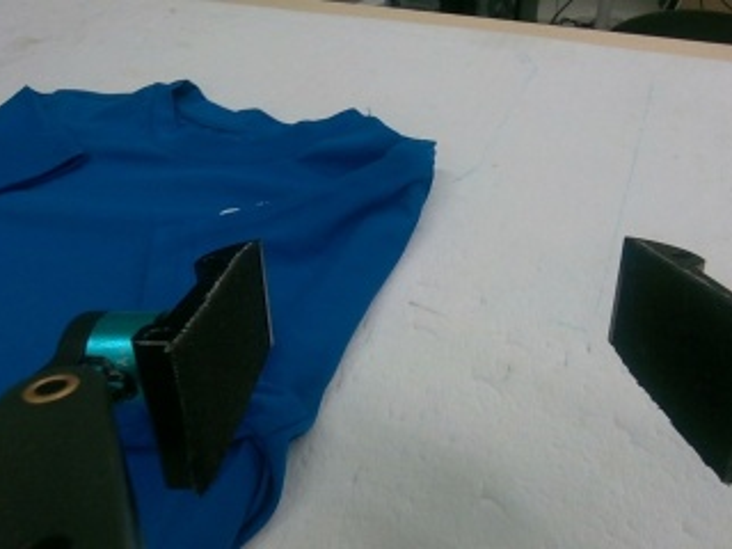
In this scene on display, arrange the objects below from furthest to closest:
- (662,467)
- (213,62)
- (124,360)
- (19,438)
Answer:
(213,62)
(662,467)
(124,360)
(19,438)

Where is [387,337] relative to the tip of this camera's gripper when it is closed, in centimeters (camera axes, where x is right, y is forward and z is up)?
(-0.6, 7.1, -1.5)

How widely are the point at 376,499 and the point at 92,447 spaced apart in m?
0.104

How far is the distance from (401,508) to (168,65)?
0.361m

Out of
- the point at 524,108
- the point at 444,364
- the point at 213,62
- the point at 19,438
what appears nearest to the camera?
the point at 19,438

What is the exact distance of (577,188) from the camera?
23.2 centimetres

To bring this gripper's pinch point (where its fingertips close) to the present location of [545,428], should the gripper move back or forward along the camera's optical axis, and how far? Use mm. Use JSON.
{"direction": "forward", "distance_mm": 40}

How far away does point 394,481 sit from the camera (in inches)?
5.75

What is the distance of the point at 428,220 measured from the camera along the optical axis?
0.225 meters

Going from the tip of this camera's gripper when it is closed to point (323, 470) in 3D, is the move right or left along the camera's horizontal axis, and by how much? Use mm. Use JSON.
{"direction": "left", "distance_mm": 27}

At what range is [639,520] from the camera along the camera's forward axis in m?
0.131

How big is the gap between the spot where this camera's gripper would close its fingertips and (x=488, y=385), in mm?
66

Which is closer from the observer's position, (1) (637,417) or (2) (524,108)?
(1) (637,417)

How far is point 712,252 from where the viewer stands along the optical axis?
0.196 meters

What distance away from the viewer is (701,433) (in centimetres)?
7.8

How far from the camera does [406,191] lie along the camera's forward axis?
0.741ft

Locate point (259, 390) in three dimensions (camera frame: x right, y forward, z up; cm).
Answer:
(-3.3, 15.8, -3.7)

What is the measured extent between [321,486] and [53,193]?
0.703ft

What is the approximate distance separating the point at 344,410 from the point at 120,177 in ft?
0.613

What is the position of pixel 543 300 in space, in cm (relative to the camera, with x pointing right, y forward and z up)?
(6.8, 18.7, -1.0)

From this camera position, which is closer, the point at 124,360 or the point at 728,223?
the point at 124,360

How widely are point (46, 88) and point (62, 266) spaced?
0.222 m

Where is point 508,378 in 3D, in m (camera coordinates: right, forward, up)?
(0.048, 0.166, -0.035)

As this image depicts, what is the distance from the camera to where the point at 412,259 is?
0.209 m

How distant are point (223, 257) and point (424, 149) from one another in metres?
0.155

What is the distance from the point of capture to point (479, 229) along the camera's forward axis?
0.716 feet

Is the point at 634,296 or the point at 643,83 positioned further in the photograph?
the point at 643,83
